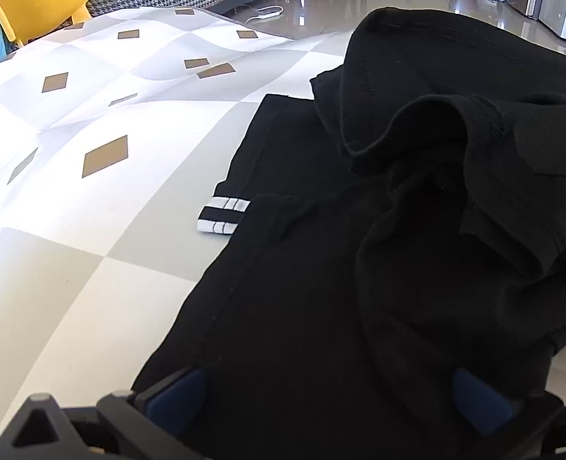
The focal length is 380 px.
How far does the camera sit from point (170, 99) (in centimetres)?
37.1

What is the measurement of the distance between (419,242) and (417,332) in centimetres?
3.9

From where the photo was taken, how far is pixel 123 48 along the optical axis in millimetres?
612

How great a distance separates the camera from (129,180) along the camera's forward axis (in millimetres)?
271

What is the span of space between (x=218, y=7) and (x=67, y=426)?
72.30 inches

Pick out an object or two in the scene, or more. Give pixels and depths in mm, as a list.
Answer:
- black-and-white striped cuff (223,213): 221 mm
- black garment (371,287): 157 mm
- table (39,174): 311 mm

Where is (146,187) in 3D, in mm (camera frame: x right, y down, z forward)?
(-99, -33, 263)

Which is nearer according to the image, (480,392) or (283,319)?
(480,392)

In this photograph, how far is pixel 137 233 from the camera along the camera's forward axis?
22.8cm

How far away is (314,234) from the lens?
193 millimetres

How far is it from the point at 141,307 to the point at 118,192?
0.372 ft

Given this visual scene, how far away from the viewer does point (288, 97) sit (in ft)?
0.988

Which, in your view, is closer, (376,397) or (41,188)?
(376,397)

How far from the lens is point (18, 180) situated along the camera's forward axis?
13.23 inches

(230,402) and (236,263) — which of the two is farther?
(236,263)

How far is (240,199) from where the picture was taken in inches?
8.92

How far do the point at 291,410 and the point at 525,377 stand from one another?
0.094 metres

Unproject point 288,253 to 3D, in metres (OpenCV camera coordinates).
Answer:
(0.003, 0.011, 0.187)
